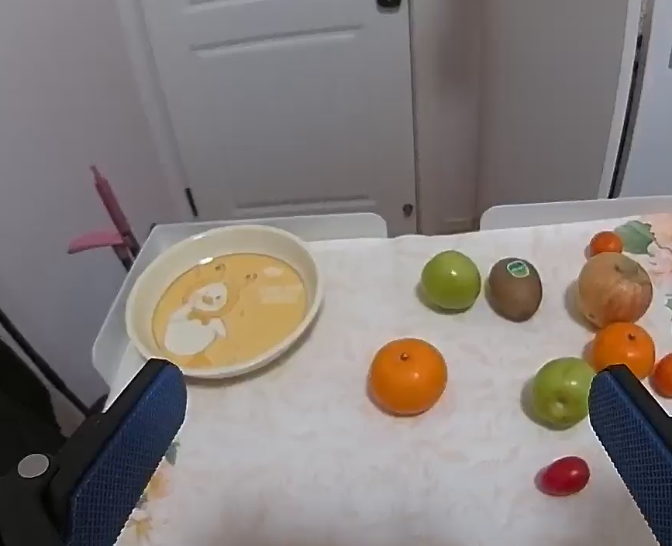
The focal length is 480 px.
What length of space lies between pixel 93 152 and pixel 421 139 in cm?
92.4

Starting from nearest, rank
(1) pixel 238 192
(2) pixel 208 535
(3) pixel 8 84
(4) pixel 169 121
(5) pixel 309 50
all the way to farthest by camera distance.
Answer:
(2) pixel 208 535 < (3) pixel 8 84 < (5) pixel 309 50 < (4) pixel 169 121 < (1) pixel 238 192

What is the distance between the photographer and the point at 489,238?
19.61 inches

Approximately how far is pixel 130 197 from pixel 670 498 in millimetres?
1386

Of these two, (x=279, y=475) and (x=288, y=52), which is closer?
(x=279, y=475)

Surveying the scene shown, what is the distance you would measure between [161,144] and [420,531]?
1.389 metres

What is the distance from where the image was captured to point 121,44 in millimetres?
1144

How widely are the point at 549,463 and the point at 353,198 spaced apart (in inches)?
50.50

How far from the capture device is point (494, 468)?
0.316 meters

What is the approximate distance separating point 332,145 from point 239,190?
348 mm

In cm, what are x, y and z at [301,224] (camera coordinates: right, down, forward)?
(-3.7, -5.3, 51.7)

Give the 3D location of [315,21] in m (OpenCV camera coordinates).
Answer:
(-0.069, -0.662, 1.139)

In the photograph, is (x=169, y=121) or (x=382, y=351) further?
(x=169, y=121)

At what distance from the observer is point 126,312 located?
17.03 inches

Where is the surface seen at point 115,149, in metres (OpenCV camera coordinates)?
(-0.612, -0.323, 1.181)

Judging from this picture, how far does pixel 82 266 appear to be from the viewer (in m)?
1.036

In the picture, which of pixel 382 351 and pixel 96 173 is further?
pixel 96 173

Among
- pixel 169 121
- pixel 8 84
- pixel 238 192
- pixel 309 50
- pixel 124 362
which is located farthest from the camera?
pixel 238 192

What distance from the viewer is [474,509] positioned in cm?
29.5

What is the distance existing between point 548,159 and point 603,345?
50.0 centimetres

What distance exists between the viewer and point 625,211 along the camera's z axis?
473mm

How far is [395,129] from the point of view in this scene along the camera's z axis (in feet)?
4.405

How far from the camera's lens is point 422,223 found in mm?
1573
